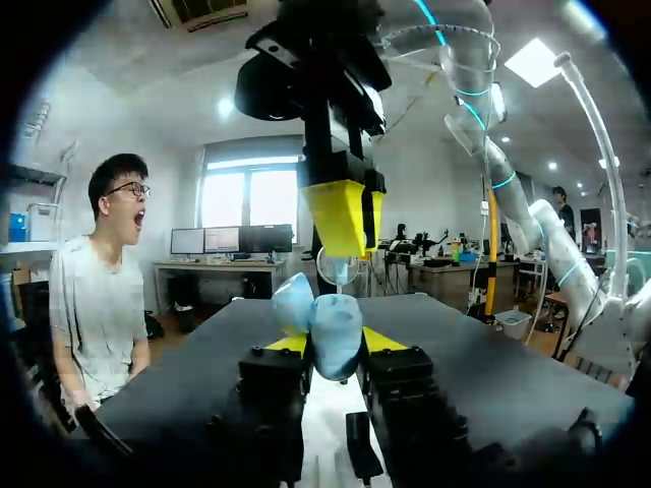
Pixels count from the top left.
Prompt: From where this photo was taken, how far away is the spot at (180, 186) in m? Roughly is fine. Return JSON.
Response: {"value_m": 2.5}

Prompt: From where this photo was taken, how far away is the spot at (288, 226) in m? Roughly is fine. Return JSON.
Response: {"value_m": 2.4}

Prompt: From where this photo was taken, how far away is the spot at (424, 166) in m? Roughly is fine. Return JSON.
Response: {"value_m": 2.8}

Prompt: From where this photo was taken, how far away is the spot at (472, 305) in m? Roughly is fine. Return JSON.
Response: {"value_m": 1.4}

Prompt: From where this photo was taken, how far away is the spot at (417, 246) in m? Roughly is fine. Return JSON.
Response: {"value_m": 1.8}

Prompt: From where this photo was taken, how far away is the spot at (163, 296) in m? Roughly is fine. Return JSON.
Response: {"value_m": 2.0}

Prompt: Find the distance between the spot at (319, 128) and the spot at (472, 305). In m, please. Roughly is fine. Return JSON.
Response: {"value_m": 1.8}

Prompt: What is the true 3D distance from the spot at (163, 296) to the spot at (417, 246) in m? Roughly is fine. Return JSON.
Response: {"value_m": 3.0}

